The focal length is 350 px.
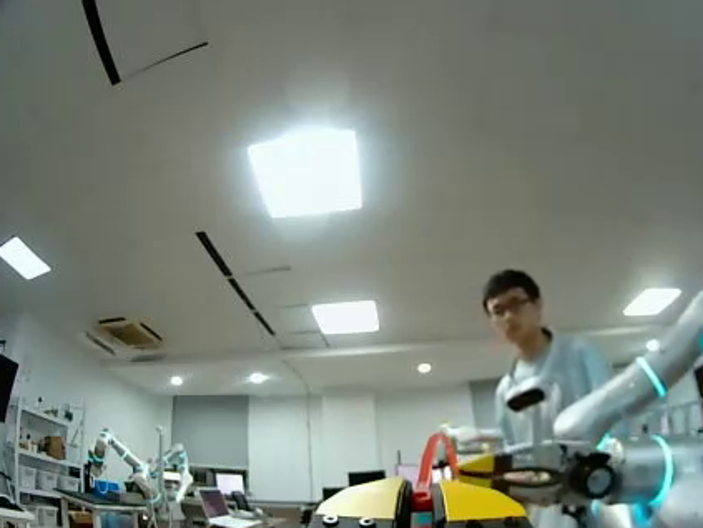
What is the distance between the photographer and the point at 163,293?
9.651 ft

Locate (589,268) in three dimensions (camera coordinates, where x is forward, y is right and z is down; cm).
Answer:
(270.7, 214.8, -4.1)

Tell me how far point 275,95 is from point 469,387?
4.549 m

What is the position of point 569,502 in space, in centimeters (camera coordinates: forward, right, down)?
(28.3, 24.7, 27.6)

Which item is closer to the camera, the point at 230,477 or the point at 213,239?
the point at 213,239

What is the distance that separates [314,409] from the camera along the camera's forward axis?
16.506 feet

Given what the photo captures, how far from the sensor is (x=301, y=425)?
4.957m

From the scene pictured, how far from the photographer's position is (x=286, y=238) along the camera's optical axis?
247.5 centimetres

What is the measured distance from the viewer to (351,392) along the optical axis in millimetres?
4993

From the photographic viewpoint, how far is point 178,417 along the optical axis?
17.492 ft

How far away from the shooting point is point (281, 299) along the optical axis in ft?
10.403

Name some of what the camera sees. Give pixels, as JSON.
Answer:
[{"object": "red tape", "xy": [431, 454]}]

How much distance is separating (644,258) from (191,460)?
6.987 meters

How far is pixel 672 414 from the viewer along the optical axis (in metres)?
3.413

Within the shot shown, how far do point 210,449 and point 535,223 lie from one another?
5.681 metres

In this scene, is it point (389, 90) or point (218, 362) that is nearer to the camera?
point (389, 90)

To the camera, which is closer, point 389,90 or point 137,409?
point 389,90

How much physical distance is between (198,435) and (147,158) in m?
5.004
